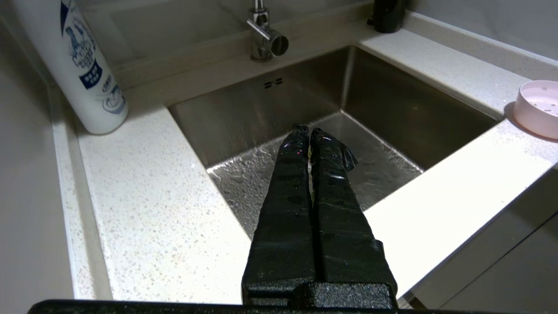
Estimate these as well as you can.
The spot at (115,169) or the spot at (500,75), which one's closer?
the spot at (115,169)

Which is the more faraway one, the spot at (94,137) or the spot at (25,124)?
the spot at (94,137)

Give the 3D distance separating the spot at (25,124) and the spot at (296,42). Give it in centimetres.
59.2cm

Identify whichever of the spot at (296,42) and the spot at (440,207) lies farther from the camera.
the spot at (296,42)

